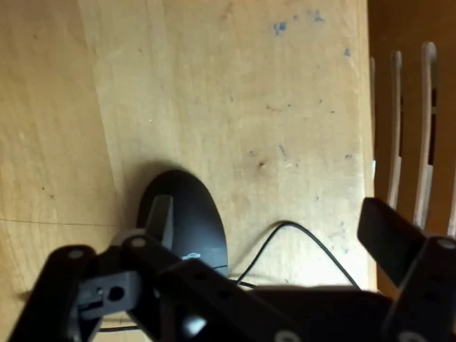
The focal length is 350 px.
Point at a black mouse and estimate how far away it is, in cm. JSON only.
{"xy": [193, 236], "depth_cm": 22.1}
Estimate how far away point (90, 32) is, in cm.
21.7
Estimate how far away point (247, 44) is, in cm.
22.9
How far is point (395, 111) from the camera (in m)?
0.422
